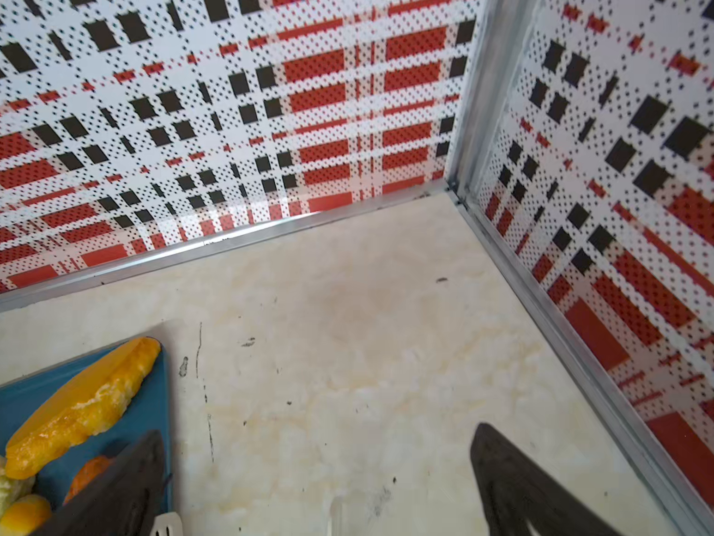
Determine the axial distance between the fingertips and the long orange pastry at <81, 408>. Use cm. 13.3 centimeters more.
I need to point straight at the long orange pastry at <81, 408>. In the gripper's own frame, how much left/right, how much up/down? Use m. Move the gripper 0.203 meters to the left and 0.136 meters down.
